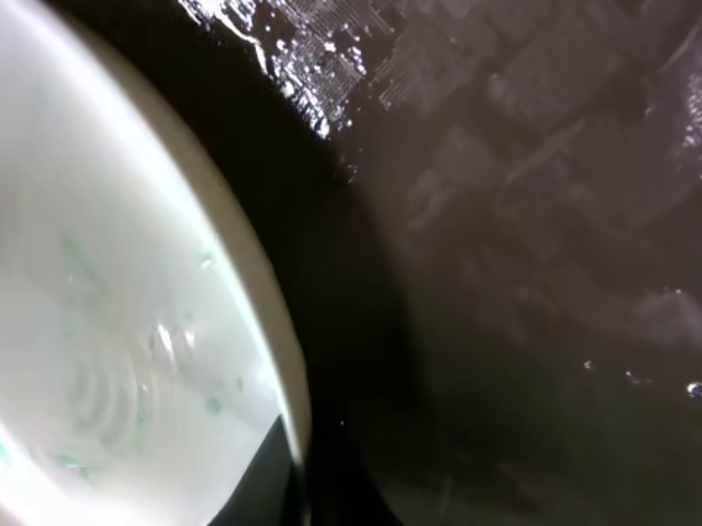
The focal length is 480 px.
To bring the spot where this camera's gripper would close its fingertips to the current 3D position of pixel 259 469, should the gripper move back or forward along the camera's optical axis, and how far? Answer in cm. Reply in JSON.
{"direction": "back", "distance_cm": 2.6}

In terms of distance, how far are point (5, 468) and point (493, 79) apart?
0.630 ft

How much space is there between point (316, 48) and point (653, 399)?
72 millimetres

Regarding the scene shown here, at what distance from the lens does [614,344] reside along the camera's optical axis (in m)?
0.07

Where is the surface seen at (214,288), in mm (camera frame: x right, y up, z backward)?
(-28, -5, -94)

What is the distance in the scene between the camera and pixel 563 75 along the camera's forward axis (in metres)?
0.06

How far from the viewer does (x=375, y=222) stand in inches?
3.12

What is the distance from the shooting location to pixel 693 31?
0.06 metres

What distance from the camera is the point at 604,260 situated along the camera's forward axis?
6.8cm

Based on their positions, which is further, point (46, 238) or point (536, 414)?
point (46, 238)

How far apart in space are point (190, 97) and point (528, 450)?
8.6 centimetres

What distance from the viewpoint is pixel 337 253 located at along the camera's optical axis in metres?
0.08

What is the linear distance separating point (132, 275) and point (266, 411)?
1.67 inches

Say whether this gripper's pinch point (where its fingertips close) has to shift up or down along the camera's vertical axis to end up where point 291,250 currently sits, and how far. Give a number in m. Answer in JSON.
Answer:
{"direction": "up", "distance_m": 0.037}

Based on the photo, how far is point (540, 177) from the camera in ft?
0.22

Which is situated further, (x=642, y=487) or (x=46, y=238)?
(x=46, y=238)

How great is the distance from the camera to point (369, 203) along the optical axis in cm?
7.8

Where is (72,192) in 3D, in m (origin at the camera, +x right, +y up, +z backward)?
(-0.062, 0.016, -0.100)

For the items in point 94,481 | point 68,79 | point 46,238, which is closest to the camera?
point 68,79

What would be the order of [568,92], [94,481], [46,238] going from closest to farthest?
1. [568,92]
2. [46,238]
3. [94,481]

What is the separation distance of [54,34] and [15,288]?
0.07 metres

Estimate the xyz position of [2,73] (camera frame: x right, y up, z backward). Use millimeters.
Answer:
(-77, 42, -97)

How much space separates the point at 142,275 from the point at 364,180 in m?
0.06

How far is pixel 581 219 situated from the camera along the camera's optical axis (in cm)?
6.8

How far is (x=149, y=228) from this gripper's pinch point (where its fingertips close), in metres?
0.05

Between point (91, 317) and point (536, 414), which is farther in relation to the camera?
point (91, 317)

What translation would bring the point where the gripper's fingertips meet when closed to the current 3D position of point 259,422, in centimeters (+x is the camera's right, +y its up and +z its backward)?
(-1.1, 0.0, -0.7)
